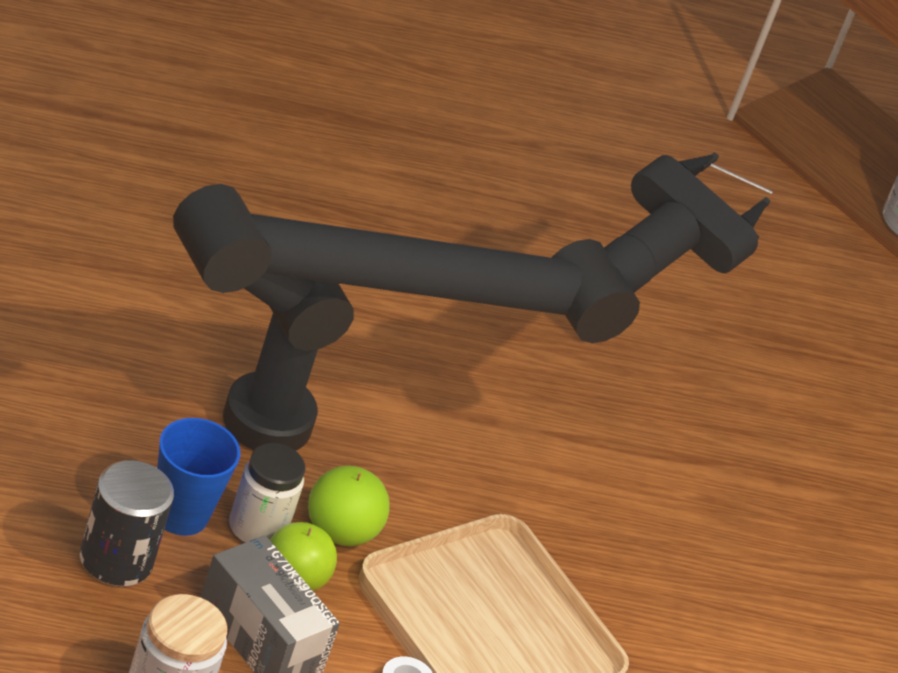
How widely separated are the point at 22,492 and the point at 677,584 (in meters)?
0.686

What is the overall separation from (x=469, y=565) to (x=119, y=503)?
0.404 m

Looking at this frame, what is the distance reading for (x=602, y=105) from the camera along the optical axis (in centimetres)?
416.7

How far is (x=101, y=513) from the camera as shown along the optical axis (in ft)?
11.018

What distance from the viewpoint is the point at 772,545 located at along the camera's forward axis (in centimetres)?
369.1

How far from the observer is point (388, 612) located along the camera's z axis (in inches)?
136.18

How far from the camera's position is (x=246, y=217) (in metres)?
3.368

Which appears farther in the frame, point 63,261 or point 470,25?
point 470,25

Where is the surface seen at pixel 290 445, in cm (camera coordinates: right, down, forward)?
(-16.4, 11.3, 359.3)

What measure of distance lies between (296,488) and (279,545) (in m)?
0.062

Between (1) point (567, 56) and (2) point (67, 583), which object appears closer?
(2) point (67, 583)

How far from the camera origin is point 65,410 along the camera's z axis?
357.0 centimetres

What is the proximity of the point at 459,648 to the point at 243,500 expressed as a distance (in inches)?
10.25

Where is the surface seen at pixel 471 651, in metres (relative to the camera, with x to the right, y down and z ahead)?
(0.022, 0.314, 3.466)

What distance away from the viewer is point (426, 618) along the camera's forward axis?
3483 millimetres

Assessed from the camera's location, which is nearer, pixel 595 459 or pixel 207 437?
pixel 207 437

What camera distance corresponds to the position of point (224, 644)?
3281mm
